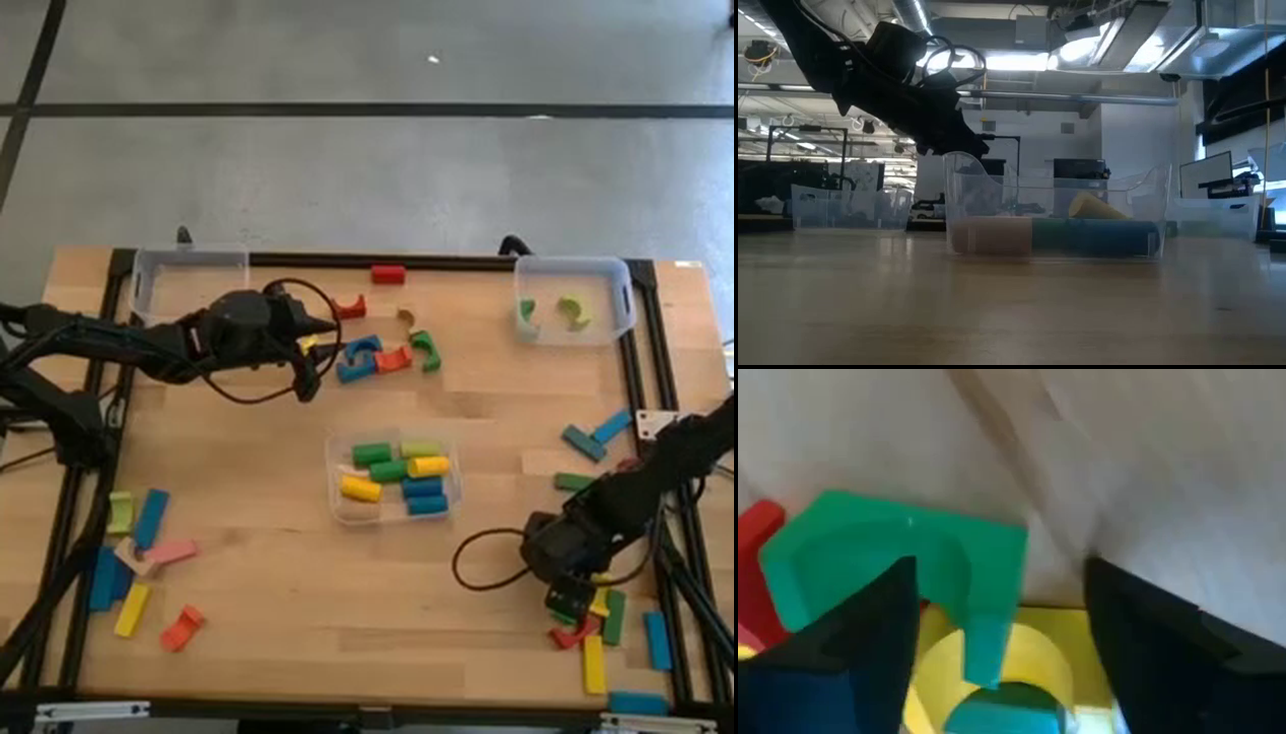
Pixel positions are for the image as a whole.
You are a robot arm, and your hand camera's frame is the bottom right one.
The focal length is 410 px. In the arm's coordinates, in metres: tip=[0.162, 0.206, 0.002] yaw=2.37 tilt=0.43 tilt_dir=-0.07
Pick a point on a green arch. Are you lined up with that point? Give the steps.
Green arch: pixel (857, 538)
Where the gripper would land: (1013, 577)
Offset right in the picture ≈ -0.042 m
Offset up in the picture ≈ 0.008 m
Picture right, in the arm's axes = (cos(yaw), sin(yaw)) = (cos(2.37), sin(2.37)) = (-0.717, 0.697)
Picture up, in the arm's axes = (-sin(yaw), cos(yaw)) = (-0.697, -0.717)
Move = offset right × picture right + offset up × picture up = -0.042 × (-0.717, 0.697) + 0.008 × (-0.697, -0.717) = (0.025, -0.035) m
Goal = tip + move = (0.162, 0.206) + (0.025, -0.035) = (0.187, 0.171) m
Distance to move = √(0.025² + (-0.035)²) = 0.043 m
Lined up (within 0.02 m)? 0.043 ≥ 0.02, so no
